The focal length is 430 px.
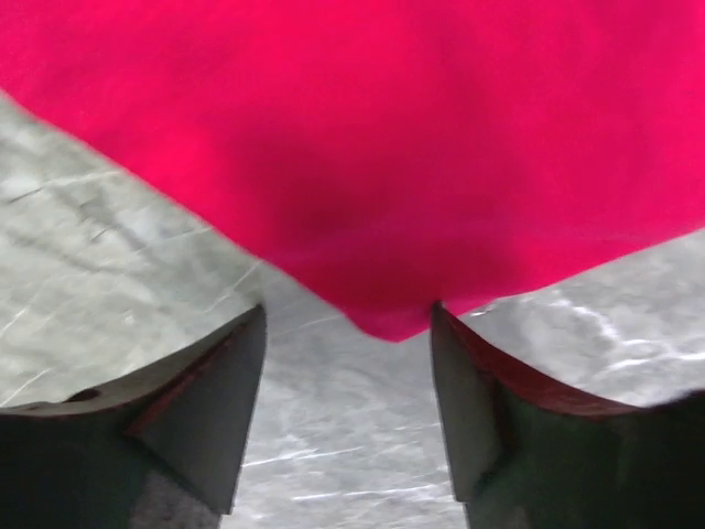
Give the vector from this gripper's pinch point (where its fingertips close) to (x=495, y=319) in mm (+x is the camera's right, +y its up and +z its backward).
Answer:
(58, -4, -21)

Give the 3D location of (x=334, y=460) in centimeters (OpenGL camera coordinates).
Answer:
(-1.4, -10.0, -21.8)

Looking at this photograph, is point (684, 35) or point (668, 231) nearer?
point (684, 35)

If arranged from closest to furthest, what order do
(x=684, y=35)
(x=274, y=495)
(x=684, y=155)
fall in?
(x=684, y=35) → (x=684, y=155) → (x=274, y=495)

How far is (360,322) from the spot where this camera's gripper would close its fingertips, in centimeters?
1.1

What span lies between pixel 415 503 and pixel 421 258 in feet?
0.626

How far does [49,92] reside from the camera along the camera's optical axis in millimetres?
98

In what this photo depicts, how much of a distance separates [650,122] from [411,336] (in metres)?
0.104

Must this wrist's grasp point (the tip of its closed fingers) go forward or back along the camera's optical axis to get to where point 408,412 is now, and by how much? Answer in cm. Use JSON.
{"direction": "forward", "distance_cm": 5.2}

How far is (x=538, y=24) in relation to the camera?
10.5 centimetres

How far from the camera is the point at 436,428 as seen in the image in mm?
213

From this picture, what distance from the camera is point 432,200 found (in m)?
0.129

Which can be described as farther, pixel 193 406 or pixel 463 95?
pixel 463 95

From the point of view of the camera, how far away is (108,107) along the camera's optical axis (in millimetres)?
102

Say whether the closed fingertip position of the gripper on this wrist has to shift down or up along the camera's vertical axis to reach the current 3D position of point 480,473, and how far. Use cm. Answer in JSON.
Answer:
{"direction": "down", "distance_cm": 2.1}

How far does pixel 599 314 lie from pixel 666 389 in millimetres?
89

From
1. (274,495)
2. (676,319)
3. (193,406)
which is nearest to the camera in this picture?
(193,406)

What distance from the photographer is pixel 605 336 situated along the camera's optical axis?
0.188m

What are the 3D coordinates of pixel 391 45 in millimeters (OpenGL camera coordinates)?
(7, 51, -102)

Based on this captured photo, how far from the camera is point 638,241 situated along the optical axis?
0.152m

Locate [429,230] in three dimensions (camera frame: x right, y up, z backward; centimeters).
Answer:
(2.1, 1.0, -13.6)

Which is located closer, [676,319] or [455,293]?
[455,293]

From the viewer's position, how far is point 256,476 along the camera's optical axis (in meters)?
0.216

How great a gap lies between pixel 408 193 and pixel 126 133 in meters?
0.076

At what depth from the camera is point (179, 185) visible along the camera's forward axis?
0.385 feet

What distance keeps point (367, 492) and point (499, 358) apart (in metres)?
0.186

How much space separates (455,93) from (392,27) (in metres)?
0.023
